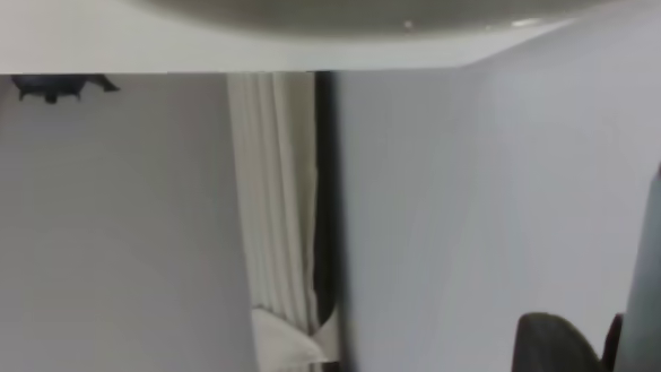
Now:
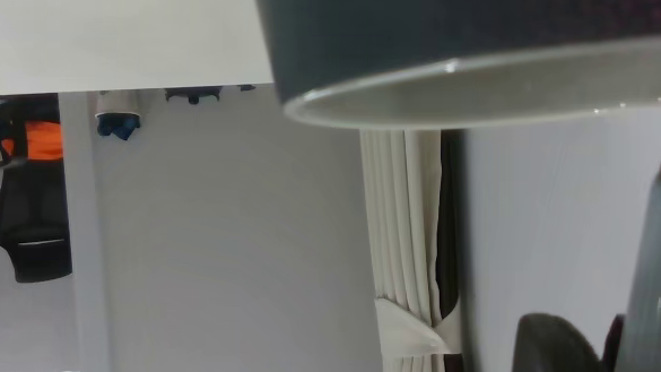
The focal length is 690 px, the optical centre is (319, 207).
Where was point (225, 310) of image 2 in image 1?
[88, 327]
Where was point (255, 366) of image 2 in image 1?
out of view
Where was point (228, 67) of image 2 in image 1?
[82, 49]
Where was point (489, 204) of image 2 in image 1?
[365, 207]
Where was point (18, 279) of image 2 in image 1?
out of view
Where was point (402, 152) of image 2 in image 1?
[278, 156]
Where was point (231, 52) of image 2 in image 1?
[83, 30]
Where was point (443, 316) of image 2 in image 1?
[320, 323]
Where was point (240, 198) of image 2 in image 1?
[104, 206]
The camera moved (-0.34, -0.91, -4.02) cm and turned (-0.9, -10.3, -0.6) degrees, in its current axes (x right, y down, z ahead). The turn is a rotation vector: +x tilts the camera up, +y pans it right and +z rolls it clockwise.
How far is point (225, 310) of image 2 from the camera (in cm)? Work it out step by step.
In image 1: (88, 327)
Lens distortion: small
Without the rotation = (88, 327) rotated by (0.9, 10.3, 0.6) degrees = (219, 309)
Disparity in x = 219 − 225 = -6 px, too small to triangulate
Depth ≈ 150.7 cm
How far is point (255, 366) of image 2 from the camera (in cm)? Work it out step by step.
In image 1: out of view, so can't triangulate
Depth ≈ 150.1 cm
